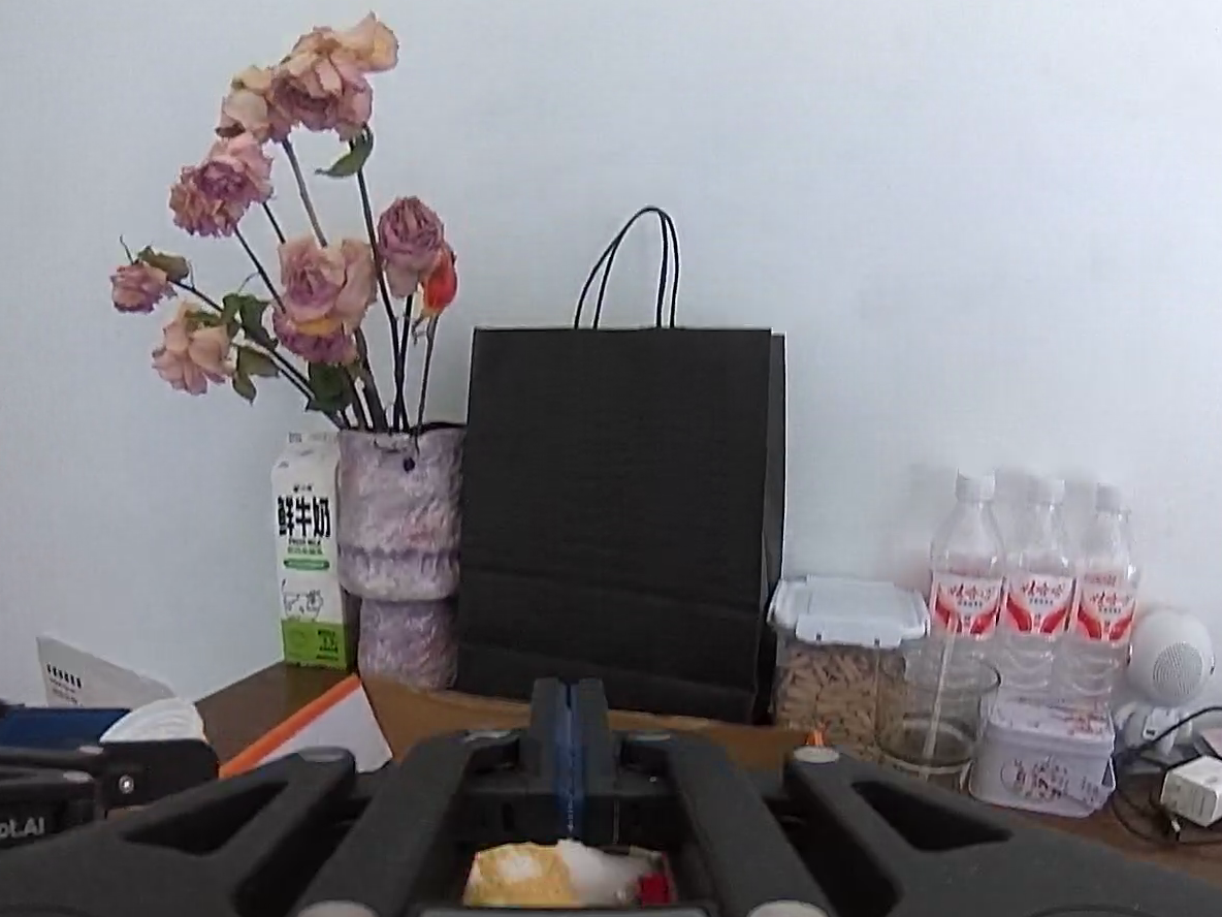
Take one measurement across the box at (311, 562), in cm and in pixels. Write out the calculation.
Real size ≈ 23.7 cm
Opposite edges: (301, 433), (319, 666)
Size in the image = √((319 − 301)² + (666 − 433)²) = 234 px
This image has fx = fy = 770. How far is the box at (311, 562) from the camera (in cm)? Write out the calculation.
Distance from the camera = focal length × real size / size in the image = 770 × 23.7 / 234 = 78.0 cm
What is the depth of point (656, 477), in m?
0.572
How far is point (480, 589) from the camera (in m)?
0.647
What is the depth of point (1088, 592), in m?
0.509
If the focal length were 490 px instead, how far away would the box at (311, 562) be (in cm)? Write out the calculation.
Distance from the camera = focal length × real size / size in the image = 490 × 23.7 / 234 = 49.6 cm
